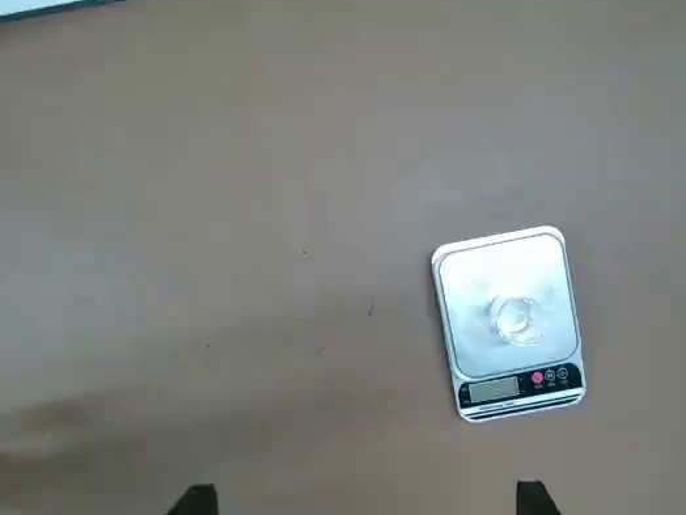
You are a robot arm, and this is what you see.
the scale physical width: 14.4 cm
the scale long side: 20.6 cm
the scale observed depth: 54.8 cm
